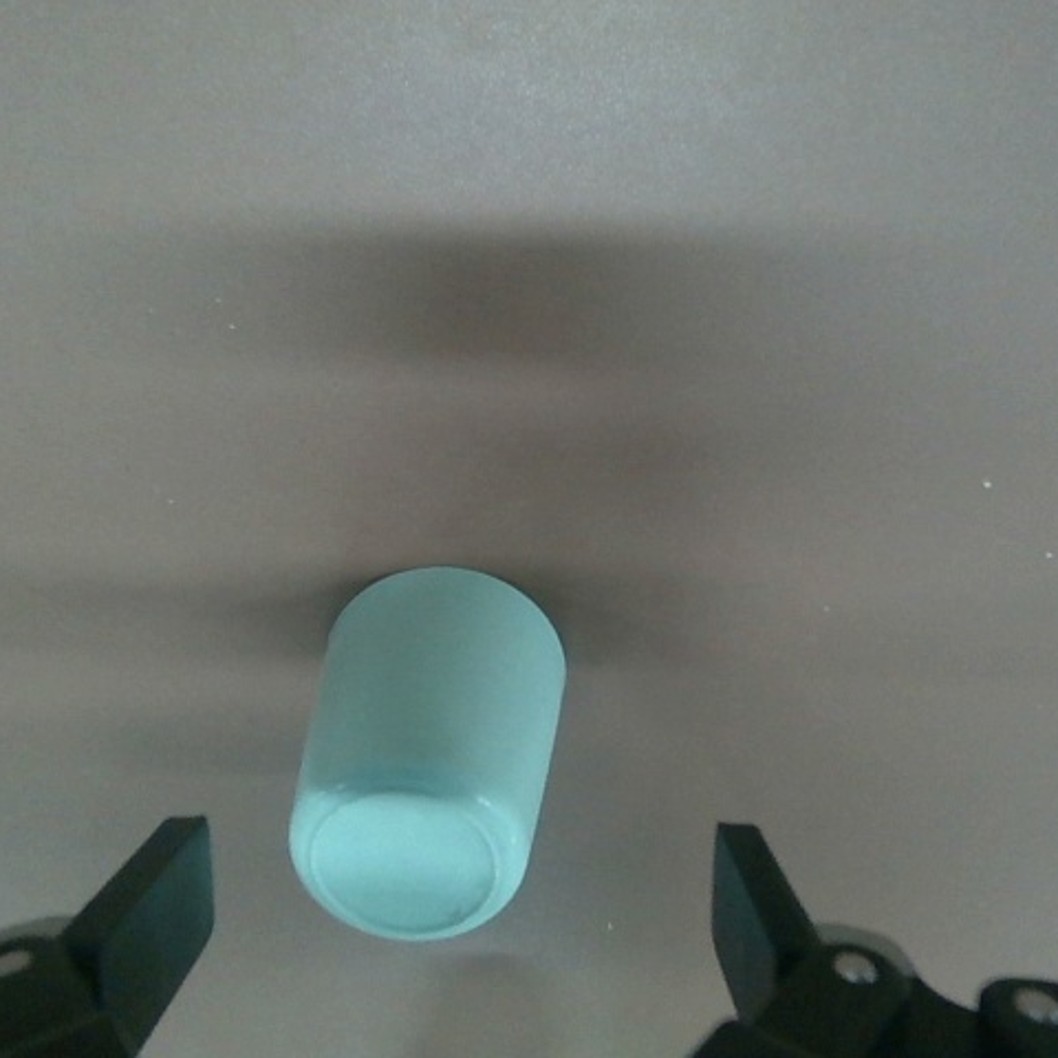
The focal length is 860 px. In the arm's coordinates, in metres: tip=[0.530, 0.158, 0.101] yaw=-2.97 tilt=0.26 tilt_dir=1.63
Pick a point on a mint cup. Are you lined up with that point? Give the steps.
Mint cup: pixel (428, 750)
Spot straight below the gripper: (484, 732)
Gap right in the picture ~ -0.012 m
Gap up in the picture ~ 0.001 m
Picture right, in the arm's axes = (cos(yaw), sin(yaw)) = (cos(-2.97), sin(-2.97)) = (-0.985, -0.171)
Picture up, in the arm's axes = (-sin(yaw), cos(yaw)) = (0.171, -0.985)
Move = gap right * picture right + gap up * picture up = -0.012 * (-0.985, -0.171) + 0.001 * (0.171, -0.985) = (0.012, 0.001) m
New position = tip + move = (0.530, 0.158) + (0.012, 0.001) = (0.542, 0.159) m
Distance to move = sqrt(0.012**2 + 0.001**2) = 0.012 m
Lined up (within 0.02 m)? 0.012 < 0.02, so yes
